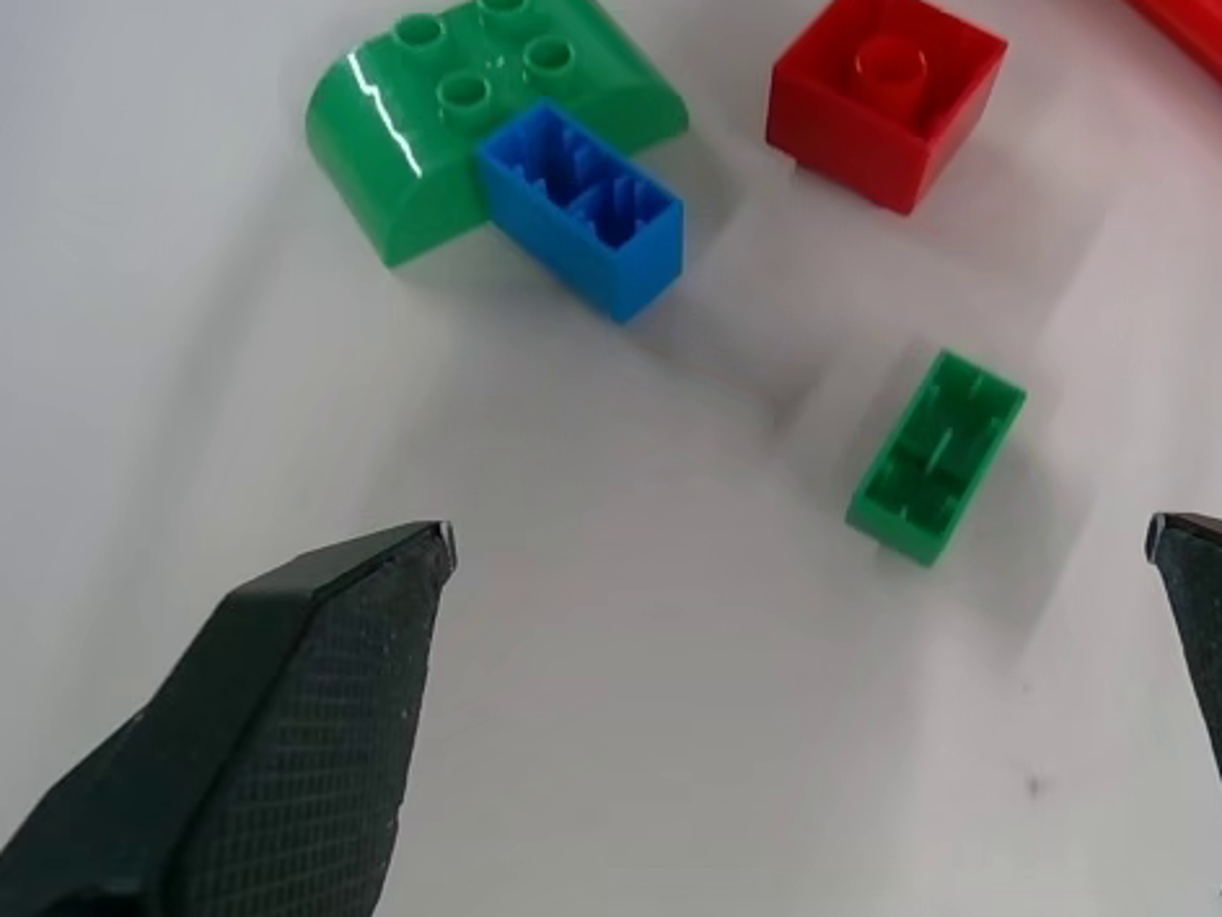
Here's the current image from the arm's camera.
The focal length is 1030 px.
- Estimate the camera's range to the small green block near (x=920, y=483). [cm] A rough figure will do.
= 16
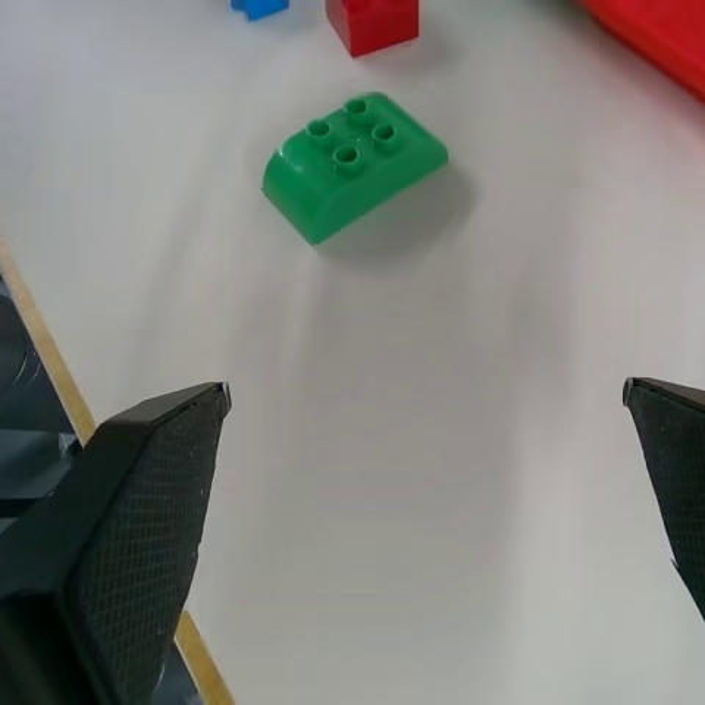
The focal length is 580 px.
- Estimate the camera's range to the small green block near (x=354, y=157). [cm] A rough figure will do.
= 20
